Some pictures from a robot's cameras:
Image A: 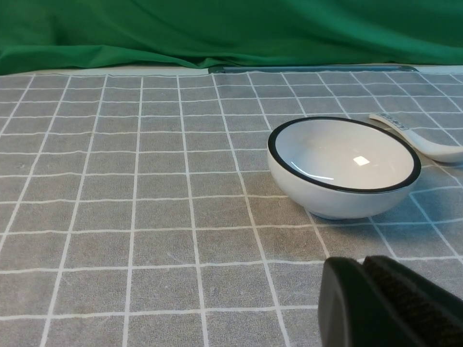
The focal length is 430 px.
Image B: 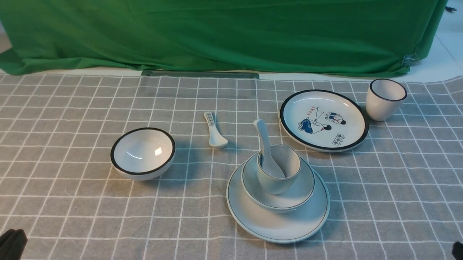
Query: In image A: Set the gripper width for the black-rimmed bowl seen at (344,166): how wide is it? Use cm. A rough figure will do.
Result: 11 centimetres
